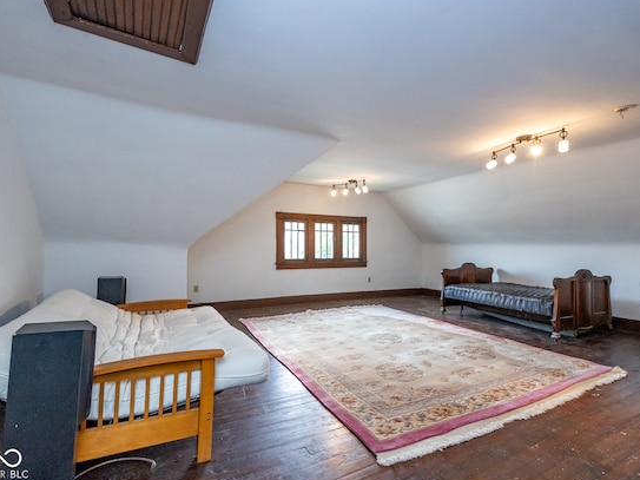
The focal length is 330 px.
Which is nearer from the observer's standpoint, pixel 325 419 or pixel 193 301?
pixel 325 419

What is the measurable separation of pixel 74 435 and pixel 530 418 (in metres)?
2.48

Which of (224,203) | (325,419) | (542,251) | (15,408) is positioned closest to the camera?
(15,408)

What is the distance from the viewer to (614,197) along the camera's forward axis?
3828 millimetres

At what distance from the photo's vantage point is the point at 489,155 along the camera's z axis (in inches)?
154

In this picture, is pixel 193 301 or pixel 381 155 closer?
pixel 381 155

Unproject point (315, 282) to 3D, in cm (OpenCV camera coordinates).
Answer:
(-8, 84, 653)

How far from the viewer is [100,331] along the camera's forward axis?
219 cm

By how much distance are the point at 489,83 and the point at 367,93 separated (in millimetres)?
848

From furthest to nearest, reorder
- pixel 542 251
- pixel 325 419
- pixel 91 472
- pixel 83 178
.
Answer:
1. pixel 542 251
2. pixel 83 178
3. pixel 325 419
4. pixel 91 472

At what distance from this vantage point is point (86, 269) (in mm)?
4119

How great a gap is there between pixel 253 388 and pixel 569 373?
267 centimetres

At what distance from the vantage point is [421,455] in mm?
1727

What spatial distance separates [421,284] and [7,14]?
743 centimetres

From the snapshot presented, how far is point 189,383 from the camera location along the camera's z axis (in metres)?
1.73

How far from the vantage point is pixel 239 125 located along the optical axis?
10.0ft

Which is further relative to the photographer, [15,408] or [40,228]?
[40,228]

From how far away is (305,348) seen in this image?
141 inches

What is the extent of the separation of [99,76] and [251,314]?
151 inches

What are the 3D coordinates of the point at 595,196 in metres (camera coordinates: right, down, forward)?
(3.46, -0.55, 3.97)

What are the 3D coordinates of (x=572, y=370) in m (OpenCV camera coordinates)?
(2.21, 1.15, 2.79)

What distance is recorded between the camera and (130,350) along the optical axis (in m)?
2.05

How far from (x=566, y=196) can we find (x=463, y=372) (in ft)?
9.82
